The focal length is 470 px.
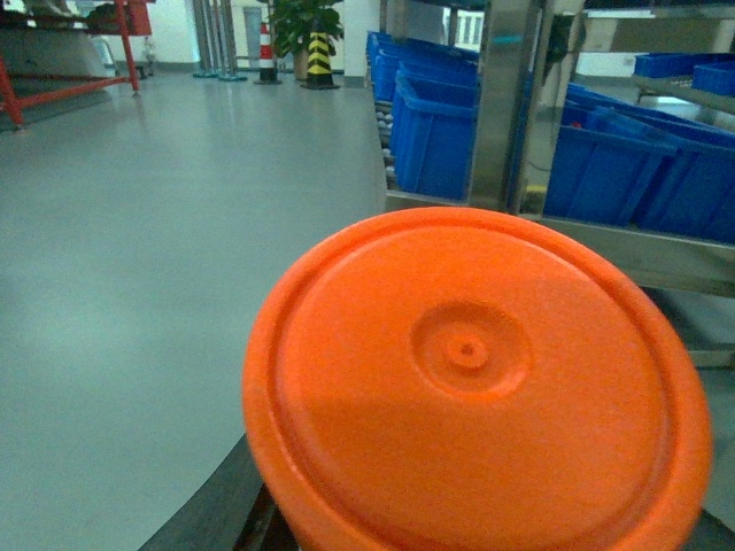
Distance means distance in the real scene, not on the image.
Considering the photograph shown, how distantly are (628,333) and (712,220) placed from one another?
1041 millimetres

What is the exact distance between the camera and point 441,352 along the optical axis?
71 millimetres

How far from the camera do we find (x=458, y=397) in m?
0.070

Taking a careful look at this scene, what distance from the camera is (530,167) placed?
0.668 metres

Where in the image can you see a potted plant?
(307, 28)

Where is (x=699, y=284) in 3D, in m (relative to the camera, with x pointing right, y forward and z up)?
(0.642, 0.904, 0.004)

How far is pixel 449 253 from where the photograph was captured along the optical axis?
7.0 centimetres

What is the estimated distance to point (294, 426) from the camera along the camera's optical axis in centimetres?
6.7

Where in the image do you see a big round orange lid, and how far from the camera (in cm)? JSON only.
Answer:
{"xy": [477, 379], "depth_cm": 7.0}

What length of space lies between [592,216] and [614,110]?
12.55 inches

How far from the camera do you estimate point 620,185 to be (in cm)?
83.6

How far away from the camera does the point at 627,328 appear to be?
2.61 inches

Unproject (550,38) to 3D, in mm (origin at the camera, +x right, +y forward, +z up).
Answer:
(227, 593, 322)

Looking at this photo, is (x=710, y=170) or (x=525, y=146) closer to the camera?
(x=525, y=146)

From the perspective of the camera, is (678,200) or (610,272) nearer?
(610,272)

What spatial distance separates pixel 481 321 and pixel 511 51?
0.687 meters

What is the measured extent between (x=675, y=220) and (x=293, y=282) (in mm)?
1018

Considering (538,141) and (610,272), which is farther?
(538,141)

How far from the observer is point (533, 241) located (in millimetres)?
70
